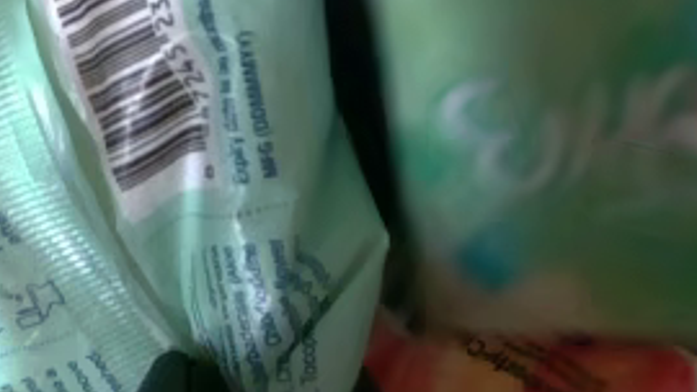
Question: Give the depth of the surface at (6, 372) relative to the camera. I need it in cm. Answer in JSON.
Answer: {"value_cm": 9.2}

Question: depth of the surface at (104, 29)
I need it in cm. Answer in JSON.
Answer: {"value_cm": 7.8}

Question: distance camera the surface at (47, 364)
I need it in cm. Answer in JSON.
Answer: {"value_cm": 9.1}

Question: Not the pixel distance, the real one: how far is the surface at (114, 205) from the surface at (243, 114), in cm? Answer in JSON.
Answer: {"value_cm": 1.7}

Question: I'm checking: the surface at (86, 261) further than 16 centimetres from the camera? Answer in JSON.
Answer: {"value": false}

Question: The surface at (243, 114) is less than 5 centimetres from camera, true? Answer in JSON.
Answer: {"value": false}

